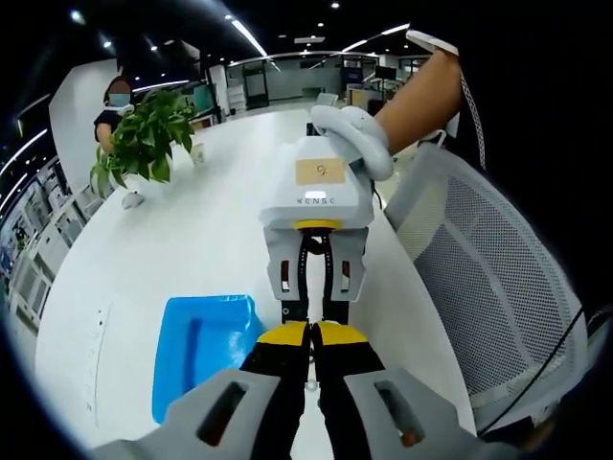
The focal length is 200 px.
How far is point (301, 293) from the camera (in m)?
0.164
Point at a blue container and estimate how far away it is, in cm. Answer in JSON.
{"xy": [209, 334], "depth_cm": 21.8}
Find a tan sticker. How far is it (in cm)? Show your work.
Location: (324, 170)
Edges: (296, 172), (343, 170)
Size in the image = √((343 − 296)² + (172 − 170)²) = 47 px
Real size ≈ 2.5 cm
Depth = focal length × real size / size in the image = 200 × 2.5 / 47 = 10.6 cm
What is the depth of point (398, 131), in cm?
20.4
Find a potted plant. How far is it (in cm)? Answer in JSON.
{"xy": [158, 122], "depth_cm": 36.5}
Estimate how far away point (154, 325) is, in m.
0.221
